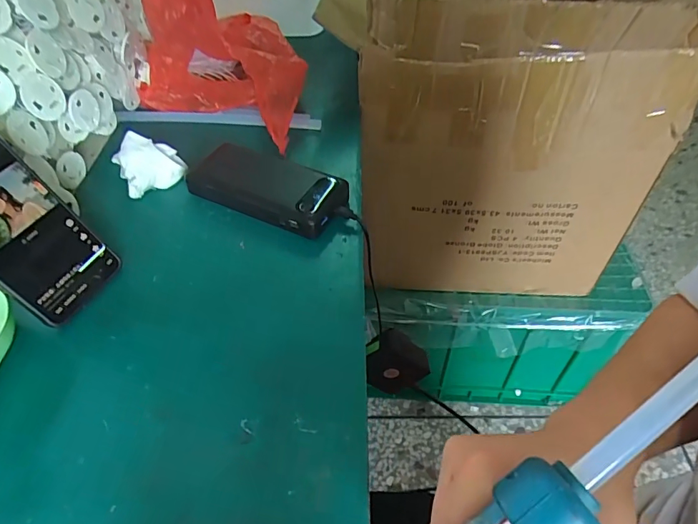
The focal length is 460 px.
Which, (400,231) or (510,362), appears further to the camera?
(510,362)

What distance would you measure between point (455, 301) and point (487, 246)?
0.473 ft

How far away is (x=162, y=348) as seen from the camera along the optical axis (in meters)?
0.354

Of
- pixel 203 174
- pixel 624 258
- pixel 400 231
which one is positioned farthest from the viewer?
pixel 624 258

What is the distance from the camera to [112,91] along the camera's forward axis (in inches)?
21.06

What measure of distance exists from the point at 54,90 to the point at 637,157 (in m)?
0.693

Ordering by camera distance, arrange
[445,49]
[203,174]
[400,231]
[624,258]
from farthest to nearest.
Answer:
[624,258], [400,231], [445,49], [203,174]

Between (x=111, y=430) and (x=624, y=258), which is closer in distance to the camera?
(x=111, y=430)

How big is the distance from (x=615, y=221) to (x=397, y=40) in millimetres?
451

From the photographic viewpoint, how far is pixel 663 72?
1.788ft

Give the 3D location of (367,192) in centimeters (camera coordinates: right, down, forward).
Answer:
(2.9, -10.6, 69.7)

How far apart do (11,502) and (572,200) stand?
0.713 metres

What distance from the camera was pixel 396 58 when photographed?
1.804 feet

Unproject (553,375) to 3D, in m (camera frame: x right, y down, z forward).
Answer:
(0.441, 0.244, 0.987)

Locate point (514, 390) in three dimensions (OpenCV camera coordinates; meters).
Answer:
(0.379, 0.294, 1.052)

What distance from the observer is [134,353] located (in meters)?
0.351

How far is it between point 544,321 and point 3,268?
0.803 m

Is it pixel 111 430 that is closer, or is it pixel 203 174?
pixel 111 430

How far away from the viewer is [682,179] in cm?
171.3

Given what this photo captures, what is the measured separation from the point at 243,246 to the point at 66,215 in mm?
144

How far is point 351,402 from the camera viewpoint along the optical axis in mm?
318

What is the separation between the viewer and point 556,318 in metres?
0.841

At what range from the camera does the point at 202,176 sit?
0.463m
